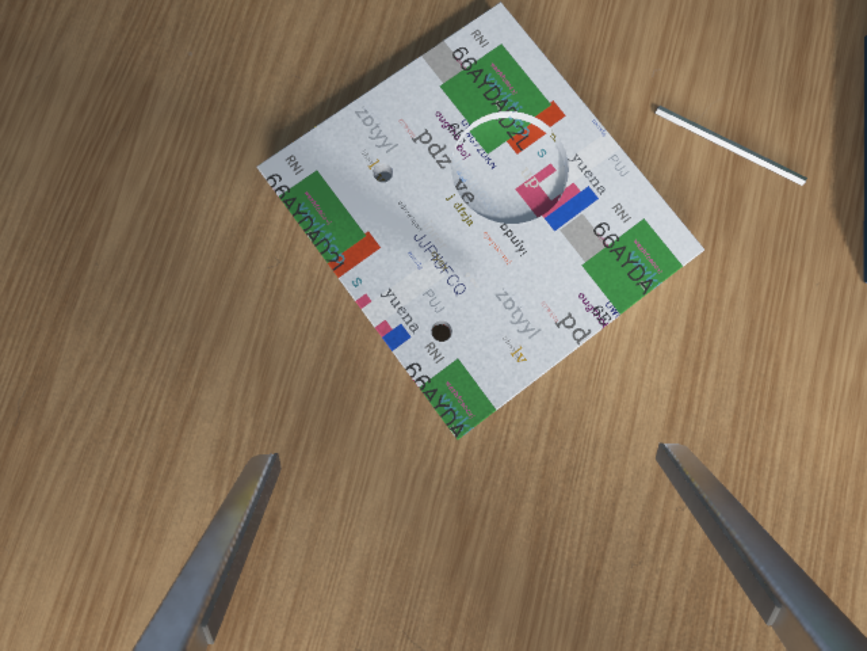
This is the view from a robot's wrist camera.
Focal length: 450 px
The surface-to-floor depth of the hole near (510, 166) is 5 mm.
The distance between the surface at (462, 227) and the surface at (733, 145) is 128 mm.
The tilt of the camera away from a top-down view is 7°.
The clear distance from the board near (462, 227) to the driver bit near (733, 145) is 30 mm.
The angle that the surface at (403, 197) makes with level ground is 0°.
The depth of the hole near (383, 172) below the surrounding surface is 7 mm.
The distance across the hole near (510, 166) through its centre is 49 mm.
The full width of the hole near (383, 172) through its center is 8 mm.
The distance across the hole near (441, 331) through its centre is 8 mm.
